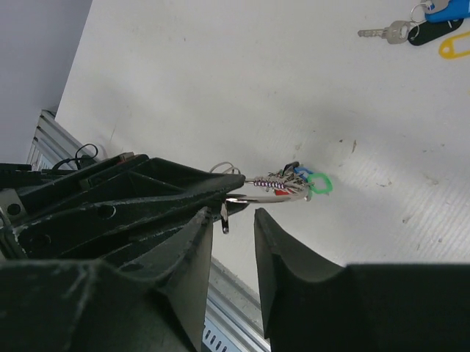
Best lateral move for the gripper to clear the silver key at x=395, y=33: left.
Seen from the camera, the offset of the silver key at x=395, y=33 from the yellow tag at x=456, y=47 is 4.6 centimetres left, 2.8 centimetres up and 2.7 centimetres forward.
